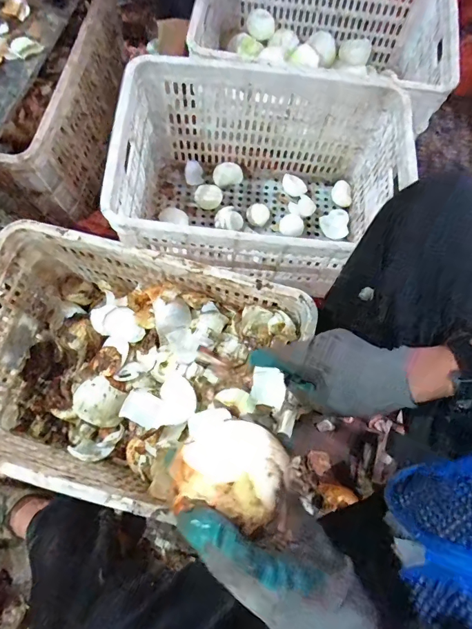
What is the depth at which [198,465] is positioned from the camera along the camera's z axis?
29.7 cm

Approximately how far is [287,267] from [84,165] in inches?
20.70

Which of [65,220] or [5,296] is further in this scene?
[65,220]

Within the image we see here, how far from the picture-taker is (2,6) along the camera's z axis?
0.737m

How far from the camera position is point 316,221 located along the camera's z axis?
951 mm

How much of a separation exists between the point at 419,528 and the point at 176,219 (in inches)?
29.64

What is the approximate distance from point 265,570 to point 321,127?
0.858 m

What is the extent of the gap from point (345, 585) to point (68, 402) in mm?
553

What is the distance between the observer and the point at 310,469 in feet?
2.555

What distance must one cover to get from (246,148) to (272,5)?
16.74 inches

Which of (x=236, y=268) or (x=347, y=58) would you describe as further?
(x=347, y=58)

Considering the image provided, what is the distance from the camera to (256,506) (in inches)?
10.84

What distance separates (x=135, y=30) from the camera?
1172mm

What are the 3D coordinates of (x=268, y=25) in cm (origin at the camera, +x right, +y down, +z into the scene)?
(8.7, -77.2, 102.4)

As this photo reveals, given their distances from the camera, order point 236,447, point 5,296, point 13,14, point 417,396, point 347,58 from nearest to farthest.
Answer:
point 236,447 → point 417,396 → point 5,296 → point 13,14 → point 347,58

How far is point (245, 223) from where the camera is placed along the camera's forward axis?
91.3cm

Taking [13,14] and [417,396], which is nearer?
[417,396]

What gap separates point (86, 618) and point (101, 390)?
33.8 centimetres

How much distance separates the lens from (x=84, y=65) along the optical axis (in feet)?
2.587

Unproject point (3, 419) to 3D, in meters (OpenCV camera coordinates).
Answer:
(-0.439, 0.199, 0.726)

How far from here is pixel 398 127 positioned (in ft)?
2.344

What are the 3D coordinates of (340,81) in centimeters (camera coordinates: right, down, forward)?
(20.2, -45.1, 74.2)

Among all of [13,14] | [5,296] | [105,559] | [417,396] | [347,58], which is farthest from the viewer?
[347,58]
